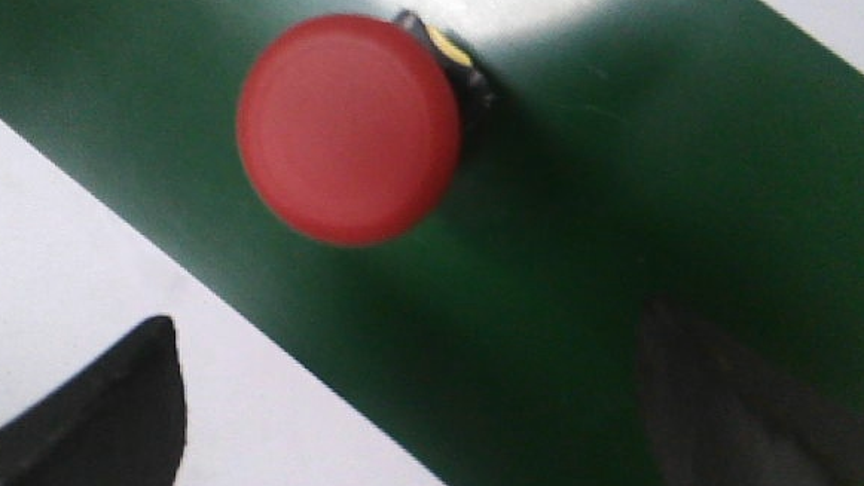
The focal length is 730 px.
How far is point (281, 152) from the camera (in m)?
0.11
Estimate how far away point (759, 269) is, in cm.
18.4
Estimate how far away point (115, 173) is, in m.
0.21
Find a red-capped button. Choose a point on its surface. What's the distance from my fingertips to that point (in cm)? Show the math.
Where the fingertips would meet: at (420, 365), depth ≈ 11.7 cm
Red-capped button: at (348, 113), depth ≈ 11.1 cm
Forward = object depth − fingertip depth = 11.1 − 11.7 = -0.6 cm
Right of the fingertips ≈ -1.1 cm
Down from the fingertips ≈ -4.0 cm
Straight-line distance = √(forward² + right² + down²) = √((-0.6)² + (-1.1)² + (-4.0)²) = 4.2 cm
